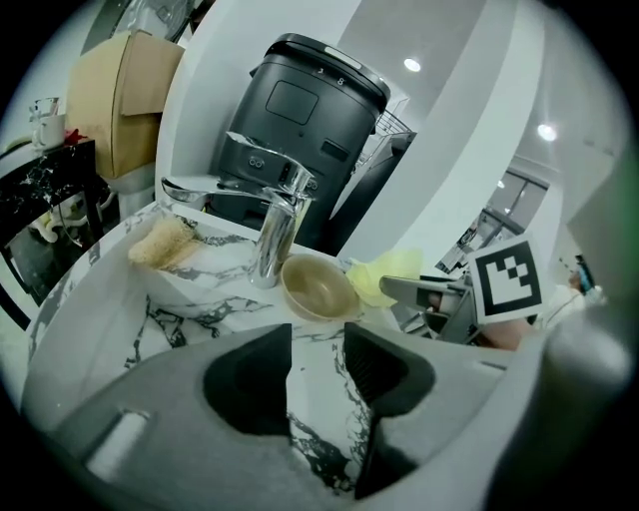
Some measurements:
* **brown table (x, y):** can't see any brown table
* **camera range to the spot at pixel (199, 146):** 18.4 inches
* **pixel of the chrome faucet:** (270, 234)
